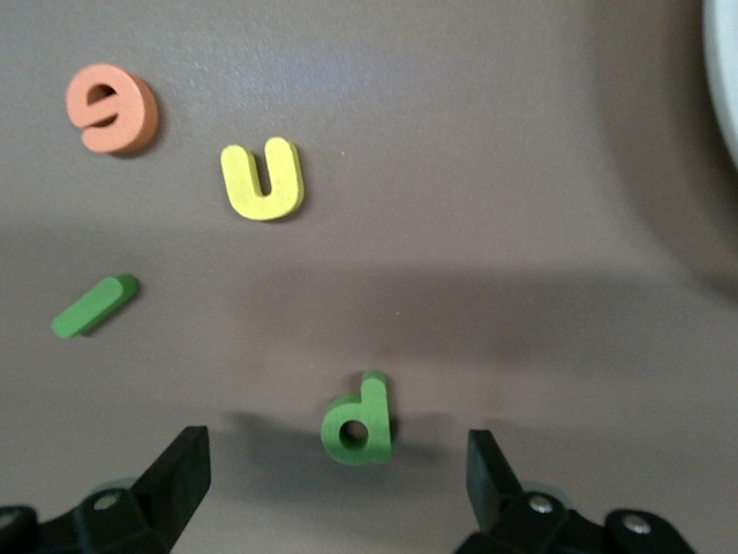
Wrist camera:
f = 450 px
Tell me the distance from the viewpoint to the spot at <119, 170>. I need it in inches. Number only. 5.9
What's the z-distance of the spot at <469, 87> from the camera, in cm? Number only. 13.7
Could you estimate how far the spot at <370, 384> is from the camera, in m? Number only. 0.151
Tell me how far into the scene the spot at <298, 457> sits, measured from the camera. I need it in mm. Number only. 166
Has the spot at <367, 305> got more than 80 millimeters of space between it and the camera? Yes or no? yes
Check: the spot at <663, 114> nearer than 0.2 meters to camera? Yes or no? yes
